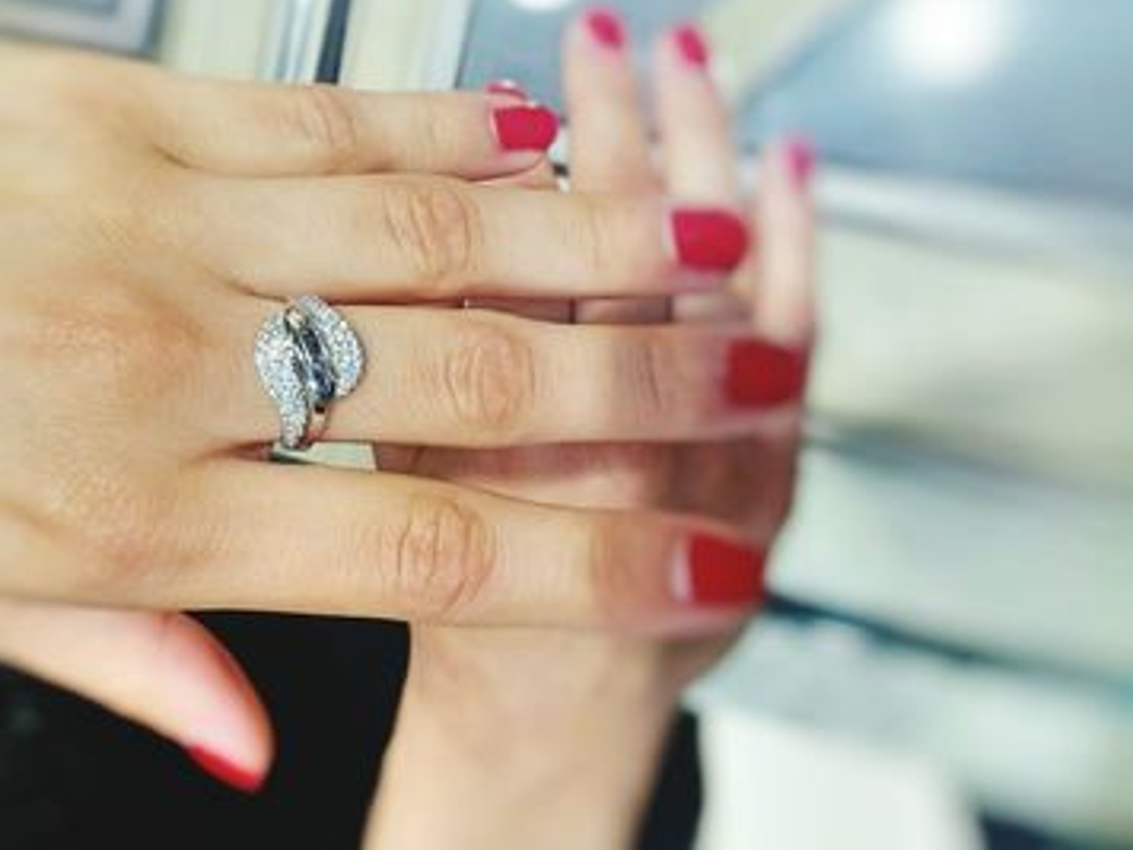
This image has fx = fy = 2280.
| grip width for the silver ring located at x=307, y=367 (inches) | 0.8 |
